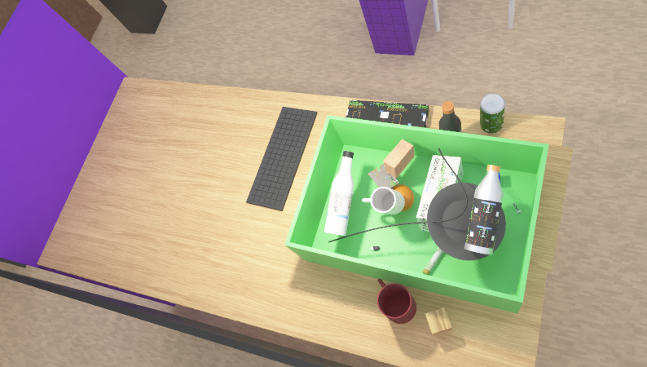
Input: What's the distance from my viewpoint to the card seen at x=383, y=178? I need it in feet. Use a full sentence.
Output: The estimated depth of the card seen at x=383, y=178 from the camera is 4.5ft.
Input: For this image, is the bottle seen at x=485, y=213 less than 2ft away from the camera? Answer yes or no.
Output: No.
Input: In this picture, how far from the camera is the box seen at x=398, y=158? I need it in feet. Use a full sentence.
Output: Relative to the camera, the box seen at x=398, y=158 sits at a depth of 4.4ft.
